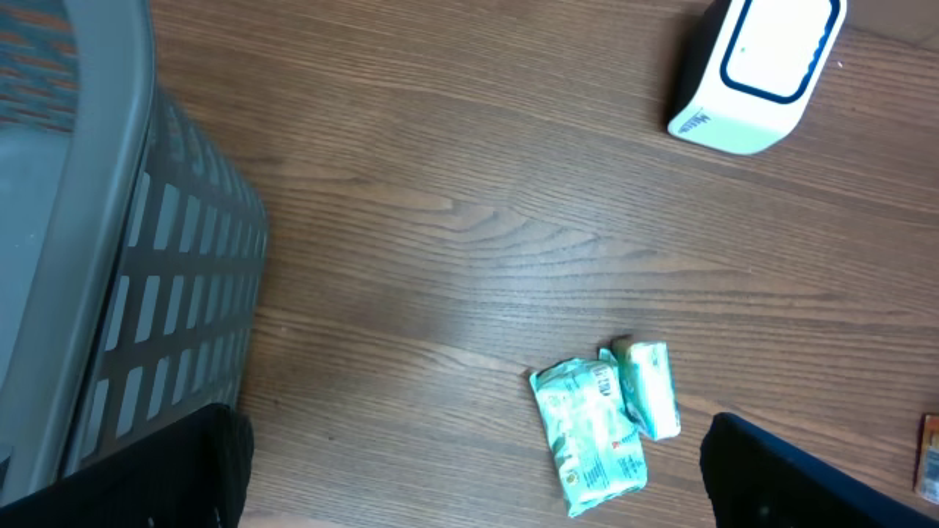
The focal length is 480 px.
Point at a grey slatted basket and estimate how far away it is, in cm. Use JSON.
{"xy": [82, 225], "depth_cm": 13.3}
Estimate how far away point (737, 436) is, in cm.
8.4
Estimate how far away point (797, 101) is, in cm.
37.2
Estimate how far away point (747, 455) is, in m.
0.081
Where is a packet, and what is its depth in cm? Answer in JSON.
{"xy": [592, 433], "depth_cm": 38.5}
